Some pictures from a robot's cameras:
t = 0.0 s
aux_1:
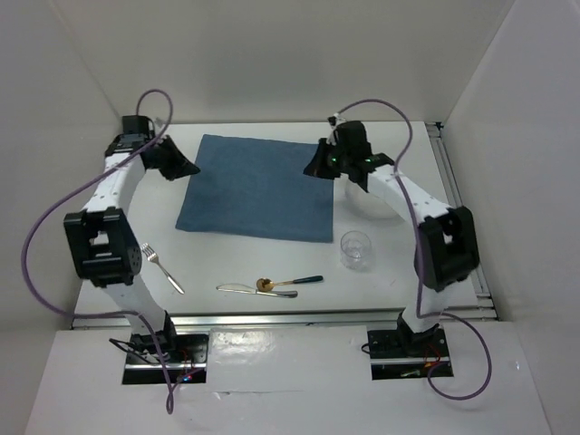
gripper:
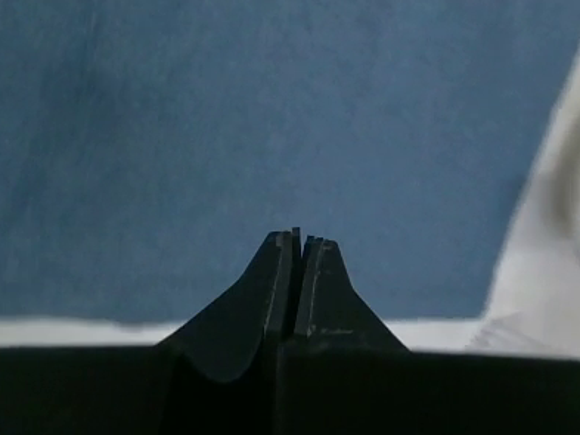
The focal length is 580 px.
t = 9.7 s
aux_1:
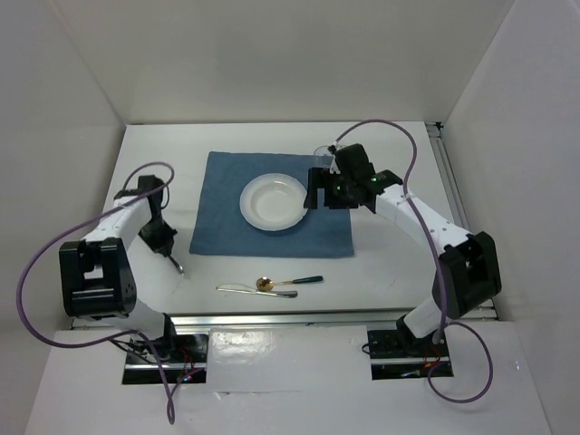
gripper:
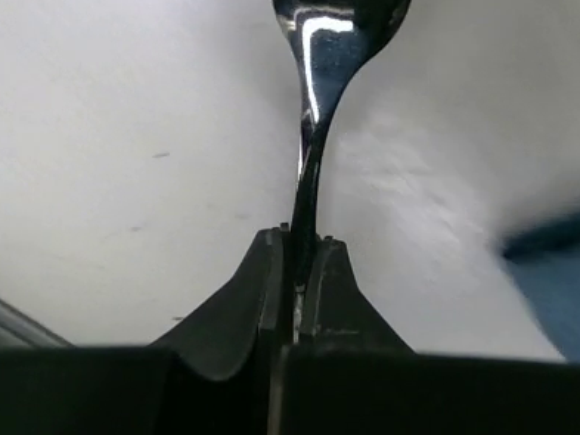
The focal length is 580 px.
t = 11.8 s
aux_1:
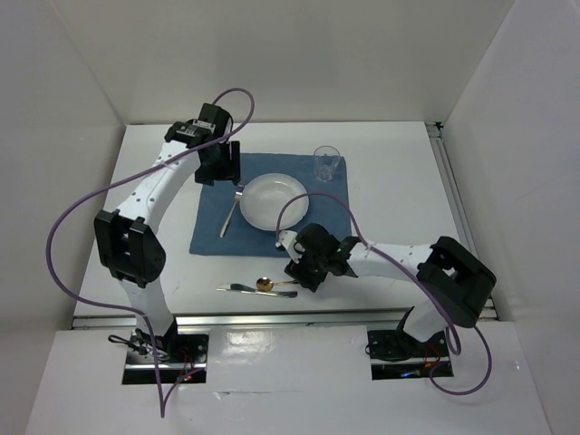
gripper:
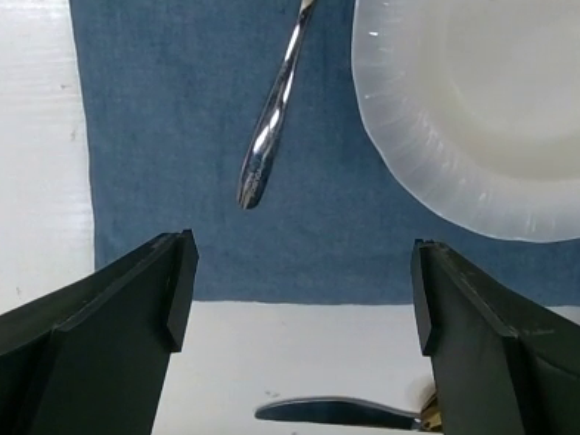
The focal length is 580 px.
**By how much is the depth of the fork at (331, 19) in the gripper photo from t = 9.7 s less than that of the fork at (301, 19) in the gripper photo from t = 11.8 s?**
6.2 inches

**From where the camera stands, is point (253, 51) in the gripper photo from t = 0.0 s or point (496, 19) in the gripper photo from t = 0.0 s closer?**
Point (253, 51) in the gripper photo from t = 0.0 s

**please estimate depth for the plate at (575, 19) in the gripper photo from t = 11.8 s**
10.8 inches

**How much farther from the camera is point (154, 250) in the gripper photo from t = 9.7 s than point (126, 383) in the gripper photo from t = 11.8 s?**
3.9 inches

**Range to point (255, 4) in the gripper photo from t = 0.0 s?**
11.1 inches

